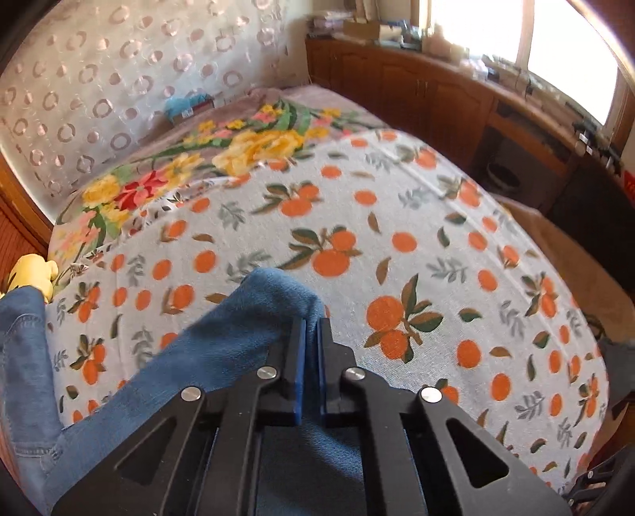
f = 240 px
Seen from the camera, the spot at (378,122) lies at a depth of 809 mm.
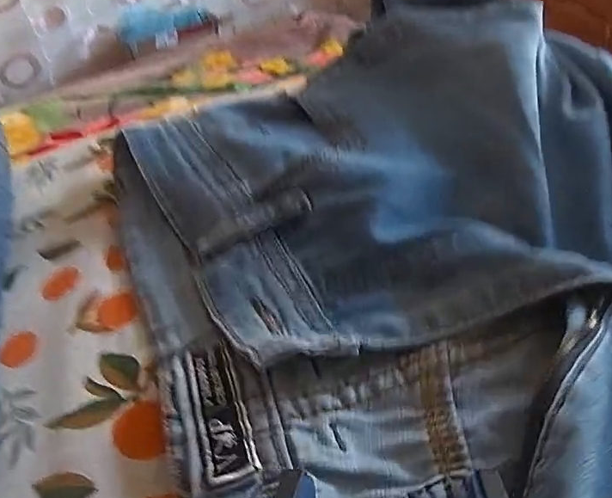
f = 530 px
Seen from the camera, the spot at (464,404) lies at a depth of 156 mm.
